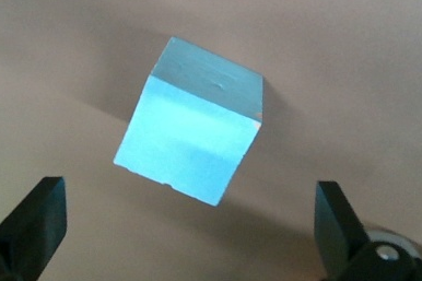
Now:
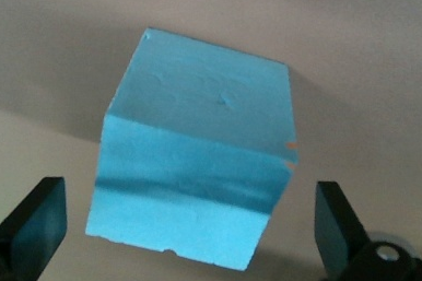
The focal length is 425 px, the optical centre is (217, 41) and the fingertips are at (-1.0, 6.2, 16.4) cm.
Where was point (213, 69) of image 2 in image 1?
[214, 68]
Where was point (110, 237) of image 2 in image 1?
[130, 168]
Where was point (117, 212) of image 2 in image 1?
[139, 148]
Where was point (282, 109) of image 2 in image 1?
[256, 97]
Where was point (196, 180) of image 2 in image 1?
[195, 130]
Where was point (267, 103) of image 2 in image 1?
[246, 92]
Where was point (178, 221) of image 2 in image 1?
[178, 160]
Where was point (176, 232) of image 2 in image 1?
[175, 169]
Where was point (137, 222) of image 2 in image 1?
[151, 158]
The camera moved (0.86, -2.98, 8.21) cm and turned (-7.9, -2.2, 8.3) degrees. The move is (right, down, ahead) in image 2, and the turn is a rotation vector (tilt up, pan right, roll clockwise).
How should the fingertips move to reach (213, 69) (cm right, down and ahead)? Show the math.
In image 1: (214, 68)
Lens distortion: small
Corrected for the turn = (214, 68) rotated by (7.9, 2.2, -8.3) degrees = (230, 8)
Shift in y = 8 - 69 = -61 px
Pixels from centre = 8 - 41 = -33 px
Depth = (focal length * move down - pixels from centre * move ahead) / shift = (425 * (-2.98) - (-33) * 8.21) / (-61) = (-1266.5 - (-270.93)) / (-61) = -995.57 / (-61) = 16.3 cm
Right of the camera = (x - centre x) * depth / focal length = (213 - 217) * 16.3 / 425 = -0.2 cm
Down from the camera = (y - centre y) * depth / focal length = (69 - 41) * 16.3 / 425 = 1.1 cm
From the fingertips = (right, down, depth) - fingertips = (-0.2, 1.1, 16.3) - (-1.0, 6.2, 16.4) = (0.8, -5.1, -0.1) cm
If I closed now, would that point be between the fingertips? no
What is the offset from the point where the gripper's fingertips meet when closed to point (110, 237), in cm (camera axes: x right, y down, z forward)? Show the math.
In image 1: (130, 168)
Lens distortion: small
Corrected for the turn = (130, 168) rotated by (7.9, 2.2, -8.3) degrees = (164, 115)
Shift in y = 115 - 237 = -122 px
Pixels from centre = 115 - 41 = 74 px
Depth = (focal length * move down - pixels from centre * move ahead) / shift = (425 * (-2.98) - 74 * 8.21) / (-122) = (-1266.5 - 607.54) / (-122) = -1874.04 / (-122) = 15.4 cm
Right of the camera = (x - centre x) * depth / focal length = (110 - 217) * 15.4 / 425 = -3.9 cm
Down from the camera = (y - centre y) * depth / focal length = (237 - 41) * 15.4 / 425 = 7.1 cm
From the fingertips = (right, down, depth) - fingertips = (-3.9, 7.1, 15.4) - (-1.0, 6.2, 16.4) = (-2.9, 0.9, -1.0) cm
If I closed now, would that point be between the fingertips? maybe
